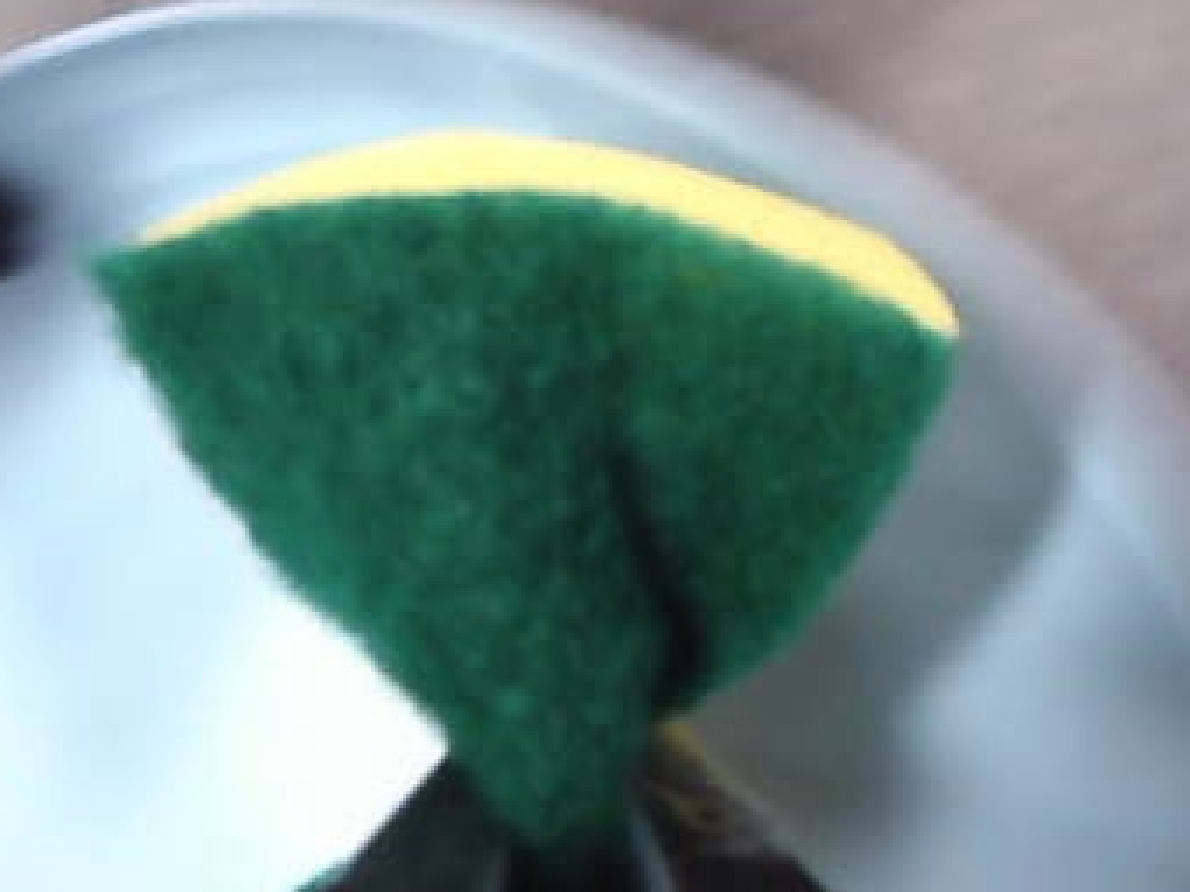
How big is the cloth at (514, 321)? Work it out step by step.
Physical size ≈ 5.4 cm
Opposite edges: (364, 151), (790, 634)
Size in pixels = √((790 - 364)² + (634 - 151)²) = 644 px
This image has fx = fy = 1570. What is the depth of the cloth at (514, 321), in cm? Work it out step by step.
Depth = focal length × physical size / size in pixels = 1570 × 5.4 / 644 = 13.2 cm
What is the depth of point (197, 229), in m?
0.131
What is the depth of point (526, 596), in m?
0.117
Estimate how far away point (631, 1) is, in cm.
36.5
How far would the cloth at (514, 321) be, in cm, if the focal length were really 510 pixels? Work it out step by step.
Depth = focal length × physical size / size in pixels = 510 × 5.4 / 644 = 4.3 cm
